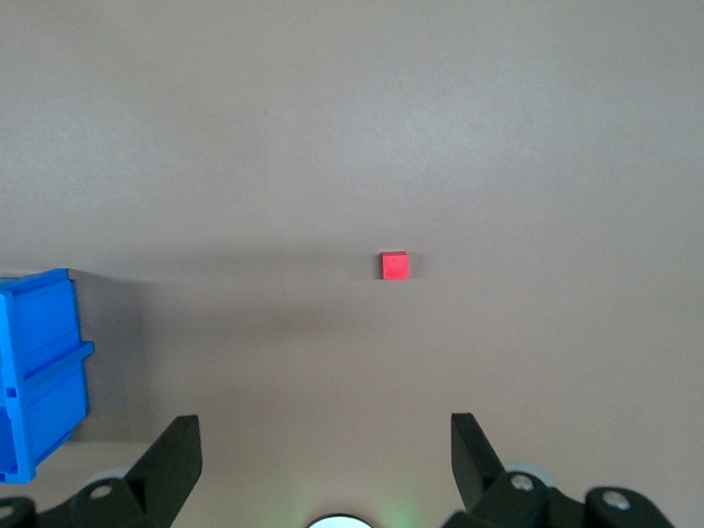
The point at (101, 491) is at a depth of 102 millimetres.
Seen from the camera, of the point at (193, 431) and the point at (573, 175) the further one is the point at (573, 175).
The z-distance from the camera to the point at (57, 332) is 595 millimetres.
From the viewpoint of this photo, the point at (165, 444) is 127 millimetres away.
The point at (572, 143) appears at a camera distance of 590 millimetres.
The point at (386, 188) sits 606 millimetres from the camera.
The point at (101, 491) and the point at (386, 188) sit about 541 millimetres from each other.
